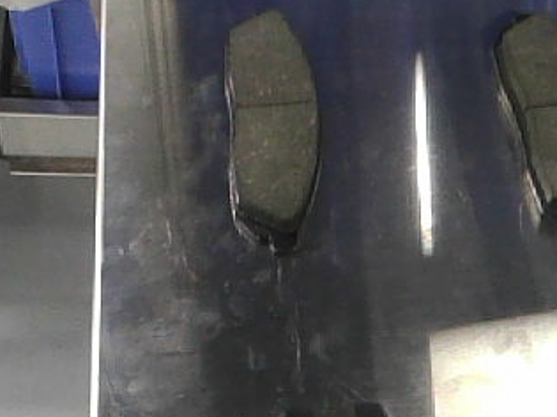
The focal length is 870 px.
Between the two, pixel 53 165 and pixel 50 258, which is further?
pixel 50 258

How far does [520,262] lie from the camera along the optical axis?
1.041ft

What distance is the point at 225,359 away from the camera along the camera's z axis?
297 millimetres

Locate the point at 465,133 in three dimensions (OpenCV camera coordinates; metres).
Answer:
(0.075, -0.030, 0.348)

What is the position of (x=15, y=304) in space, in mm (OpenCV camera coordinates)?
(-356, 131, 1202)

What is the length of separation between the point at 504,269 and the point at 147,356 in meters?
0.132

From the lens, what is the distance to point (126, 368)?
0.967 ft

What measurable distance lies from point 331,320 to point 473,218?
70 mm

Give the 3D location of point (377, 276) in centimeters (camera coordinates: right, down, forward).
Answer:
(3.6, 2.5, 31.4)

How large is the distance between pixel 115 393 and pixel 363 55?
0.173 metres

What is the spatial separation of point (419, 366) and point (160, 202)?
0.374ft

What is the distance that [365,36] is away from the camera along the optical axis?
37.5cm

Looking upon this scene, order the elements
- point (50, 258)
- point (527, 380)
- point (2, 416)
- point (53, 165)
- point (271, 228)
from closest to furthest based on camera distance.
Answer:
point (527, 380)
point (271, 228)
point (53, 165)
point (2, 416)
point (50, 258)

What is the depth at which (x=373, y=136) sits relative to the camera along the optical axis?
0.347 meters

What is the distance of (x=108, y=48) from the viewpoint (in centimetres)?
37.0

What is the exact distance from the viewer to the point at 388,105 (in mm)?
355

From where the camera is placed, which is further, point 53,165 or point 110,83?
point 53,165

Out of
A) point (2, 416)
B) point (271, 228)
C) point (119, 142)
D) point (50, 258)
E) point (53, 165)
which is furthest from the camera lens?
point (50, 258)

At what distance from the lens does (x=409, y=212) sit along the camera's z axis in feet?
1.078

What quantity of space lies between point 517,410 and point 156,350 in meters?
0.124

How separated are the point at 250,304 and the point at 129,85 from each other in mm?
111

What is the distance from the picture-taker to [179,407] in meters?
0.288

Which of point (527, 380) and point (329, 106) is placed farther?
point (329, 106)
